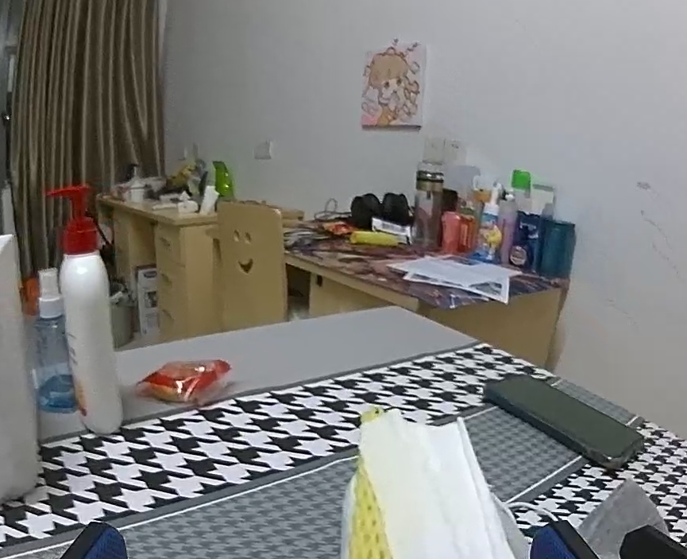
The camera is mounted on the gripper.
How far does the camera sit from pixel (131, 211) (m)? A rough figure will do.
About 2.4 m
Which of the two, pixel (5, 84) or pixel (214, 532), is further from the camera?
Pixel (5, 84)
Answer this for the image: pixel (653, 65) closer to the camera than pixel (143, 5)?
Yes
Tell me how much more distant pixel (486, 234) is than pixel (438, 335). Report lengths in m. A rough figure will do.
About 0.6 m
